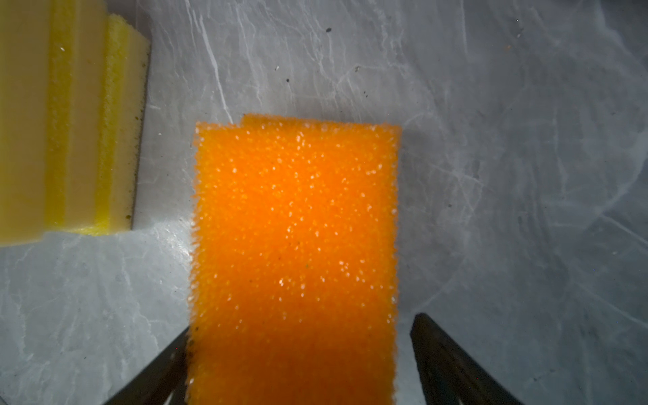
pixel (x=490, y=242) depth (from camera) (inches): 5
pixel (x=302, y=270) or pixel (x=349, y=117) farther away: pixel (x=349, y=117)
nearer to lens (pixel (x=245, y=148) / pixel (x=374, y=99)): pixel (x=245, y=148)
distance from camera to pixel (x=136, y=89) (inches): 6
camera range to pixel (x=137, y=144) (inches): 6
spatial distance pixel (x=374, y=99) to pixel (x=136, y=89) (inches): 6
